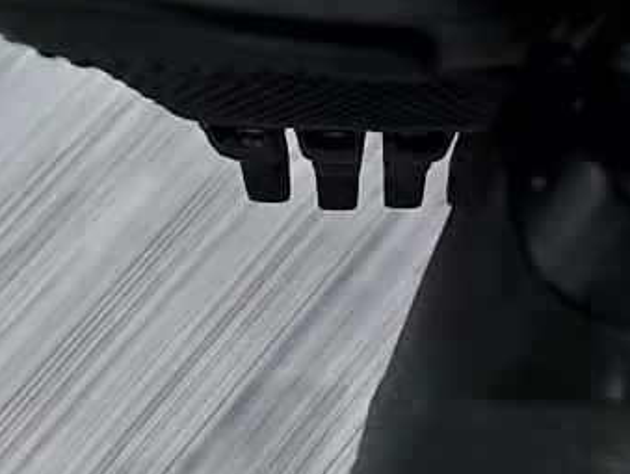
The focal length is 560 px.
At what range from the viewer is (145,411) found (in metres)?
0.62

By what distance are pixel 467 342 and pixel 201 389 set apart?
597 mm

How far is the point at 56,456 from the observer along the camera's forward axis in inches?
24.58

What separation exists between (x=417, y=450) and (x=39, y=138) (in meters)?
0.77

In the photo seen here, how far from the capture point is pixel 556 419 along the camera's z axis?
55mm

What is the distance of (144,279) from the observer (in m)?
0.67

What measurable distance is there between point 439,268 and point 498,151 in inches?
0.72

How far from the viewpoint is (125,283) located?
668 mm

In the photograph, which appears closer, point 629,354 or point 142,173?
point 629,354

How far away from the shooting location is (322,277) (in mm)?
633

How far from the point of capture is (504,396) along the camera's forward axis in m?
0.06

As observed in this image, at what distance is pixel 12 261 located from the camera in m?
0.70

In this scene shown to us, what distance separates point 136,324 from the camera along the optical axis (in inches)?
25.68

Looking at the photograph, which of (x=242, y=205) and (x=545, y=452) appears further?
(x=242, y=205)

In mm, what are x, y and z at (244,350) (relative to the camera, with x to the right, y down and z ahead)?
(-75, 125, 624)

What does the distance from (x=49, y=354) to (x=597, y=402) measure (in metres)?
0.69

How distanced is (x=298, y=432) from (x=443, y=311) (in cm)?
56.4

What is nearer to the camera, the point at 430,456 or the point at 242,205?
the point at 430,456

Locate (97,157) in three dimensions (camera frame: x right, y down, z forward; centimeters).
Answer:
(-25.6, -9.3, 72.1)

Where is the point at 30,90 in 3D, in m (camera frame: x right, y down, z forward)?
(-0.348, -0.179, 0.764)

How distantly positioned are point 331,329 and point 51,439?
1.052 ft
